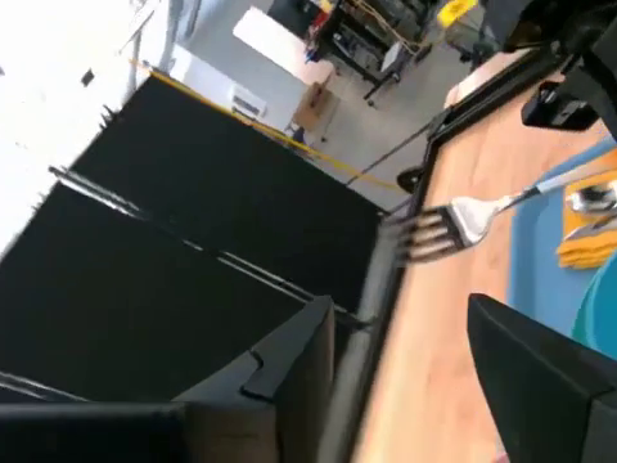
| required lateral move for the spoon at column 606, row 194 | right |
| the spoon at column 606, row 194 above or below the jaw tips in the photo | above |
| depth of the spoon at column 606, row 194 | 41.5 centimeters |
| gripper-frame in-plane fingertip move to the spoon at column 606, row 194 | right by 23.7 centimeters, down by 4.7 centimeters |
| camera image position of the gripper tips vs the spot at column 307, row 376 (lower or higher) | higher |
